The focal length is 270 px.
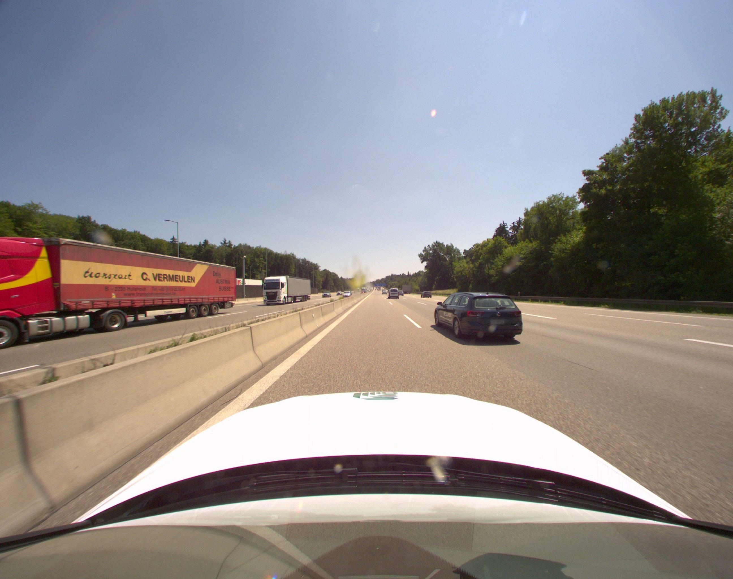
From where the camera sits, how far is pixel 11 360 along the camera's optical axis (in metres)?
7.30

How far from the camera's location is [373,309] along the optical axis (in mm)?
20537

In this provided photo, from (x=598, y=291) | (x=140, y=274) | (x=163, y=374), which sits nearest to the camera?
(x=163, y=374)

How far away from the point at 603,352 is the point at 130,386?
869 centimetres

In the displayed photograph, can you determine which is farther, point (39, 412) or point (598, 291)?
point (598, 291)

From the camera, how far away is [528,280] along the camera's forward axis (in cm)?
4226

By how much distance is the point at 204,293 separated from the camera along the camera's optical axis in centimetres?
2019

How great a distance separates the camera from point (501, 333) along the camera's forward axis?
6.40 m

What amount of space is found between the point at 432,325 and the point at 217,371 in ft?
29.0

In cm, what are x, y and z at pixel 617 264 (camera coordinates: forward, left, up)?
(2701, -2419, 227)

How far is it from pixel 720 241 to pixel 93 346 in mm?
37252

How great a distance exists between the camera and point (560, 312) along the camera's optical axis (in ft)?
58.0

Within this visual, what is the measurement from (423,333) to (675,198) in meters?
29.7

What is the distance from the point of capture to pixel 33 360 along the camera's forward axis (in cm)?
735

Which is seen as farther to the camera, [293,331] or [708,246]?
[708,246]

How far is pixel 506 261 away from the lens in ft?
157

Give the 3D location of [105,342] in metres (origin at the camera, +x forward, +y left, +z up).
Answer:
(9.83, 9.52, -1.93)

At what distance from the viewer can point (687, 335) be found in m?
8.56

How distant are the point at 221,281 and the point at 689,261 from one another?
3808cm

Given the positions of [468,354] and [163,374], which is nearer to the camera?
[163,374]

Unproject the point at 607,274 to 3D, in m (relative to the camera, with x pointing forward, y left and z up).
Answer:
(29.20, -25.07, 1.40)

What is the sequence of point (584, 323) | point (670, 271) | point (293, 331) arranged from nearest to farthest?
point (293, 331) → point (584, 323) → point (670, 271)

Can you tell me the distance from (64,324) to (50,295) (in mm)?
1293
